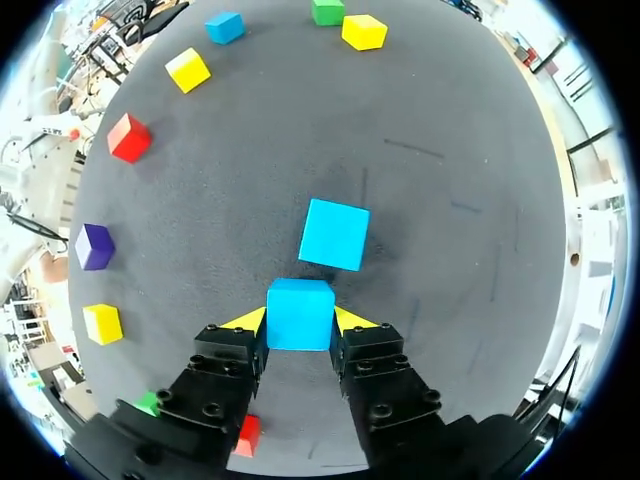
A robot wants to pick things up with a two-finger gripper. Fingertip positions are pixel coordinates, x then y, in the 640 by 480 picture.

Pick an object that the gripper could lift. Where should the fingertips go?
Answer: [[287, 227], [374, 246]]

